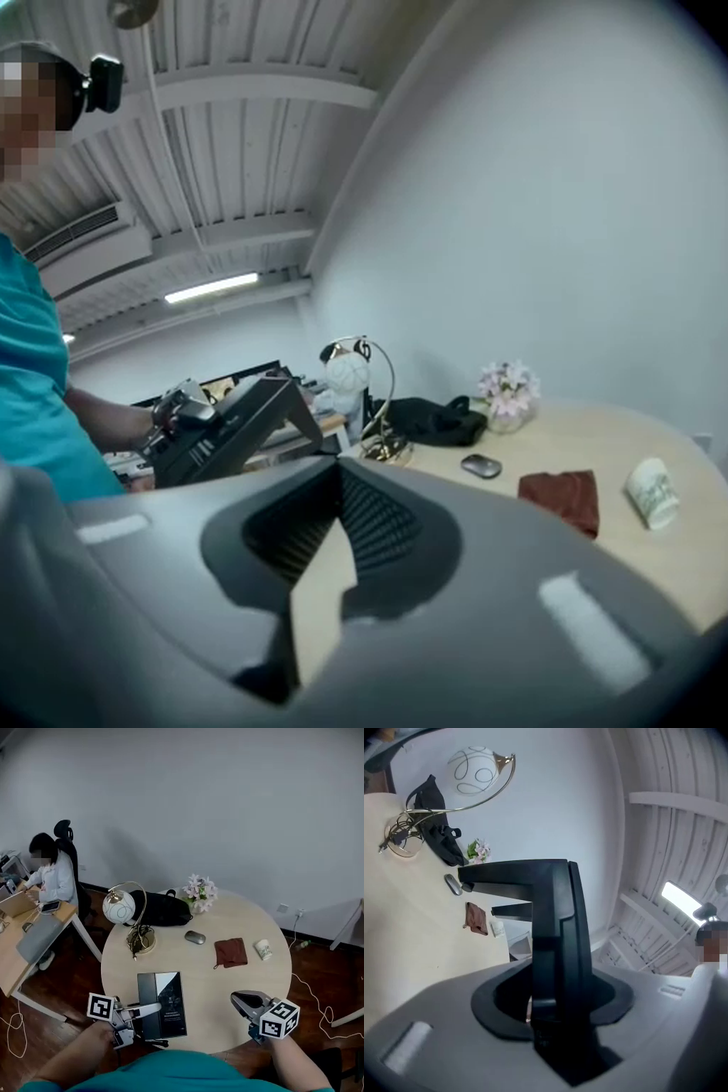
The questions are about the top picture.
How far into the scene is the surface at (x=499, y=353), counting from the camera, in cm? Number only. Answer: 110.9
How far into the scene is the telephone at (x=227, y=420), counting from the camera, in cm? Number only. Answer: 22.1
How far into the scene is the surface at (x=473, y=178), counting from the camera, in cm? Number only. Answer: 83.6
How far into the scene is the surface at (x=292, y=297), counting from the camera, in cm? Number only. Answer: 369.3
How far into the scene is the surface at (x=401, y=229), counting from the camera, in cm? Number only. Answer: 138.1
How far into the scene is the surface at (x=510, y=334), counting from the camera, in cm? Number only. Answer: 102.8
